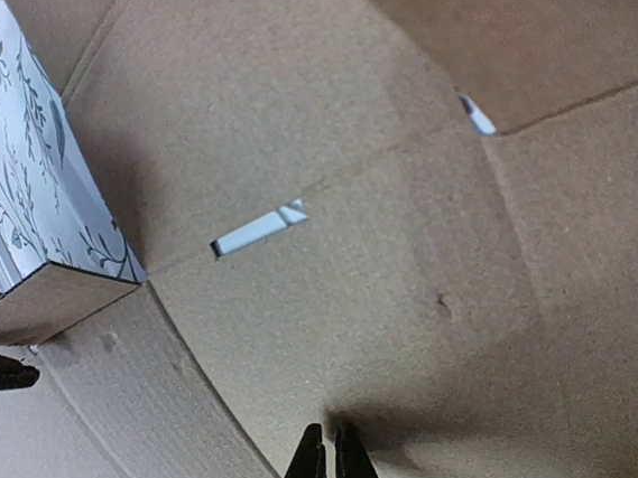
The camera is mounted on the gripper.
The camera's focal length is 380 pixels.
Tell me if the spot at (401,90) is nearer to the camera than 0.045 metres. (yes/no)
No.
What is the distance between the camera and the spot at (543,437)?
Depth: 0.065 metres.
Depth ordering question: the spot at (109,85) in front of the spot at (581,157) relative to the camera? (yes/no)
No.
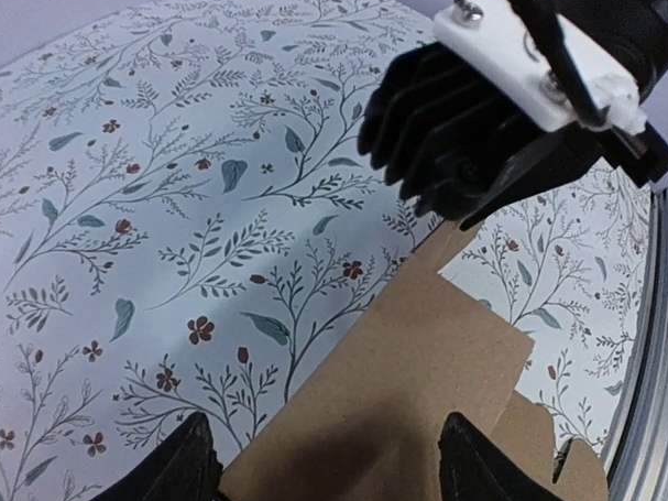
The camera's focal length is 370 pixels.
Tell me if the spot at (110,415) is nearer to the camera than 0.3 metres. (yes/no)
Yes.
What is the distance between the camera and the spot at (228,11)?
Depth: 0.404 metres.
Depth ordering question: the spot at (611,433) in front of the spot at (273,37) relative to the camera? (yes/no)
Yes.
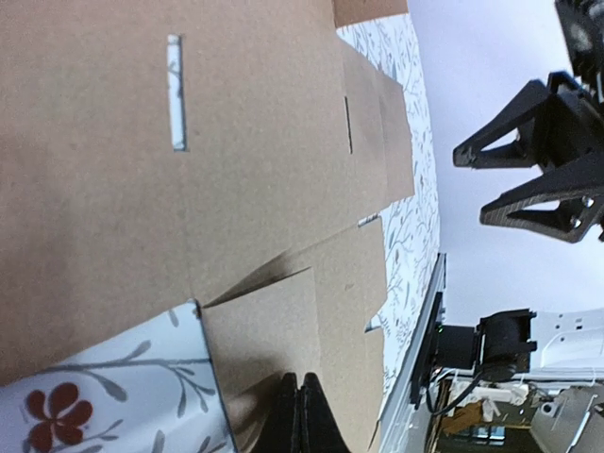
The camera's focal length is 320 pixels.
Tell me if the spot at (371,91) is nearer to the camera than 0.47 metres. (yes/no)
Yes.
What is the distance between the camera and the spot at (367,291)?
Depth: 0.181 metres.
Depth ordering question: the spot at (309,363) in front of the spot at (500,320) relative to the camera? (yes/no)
Yes.
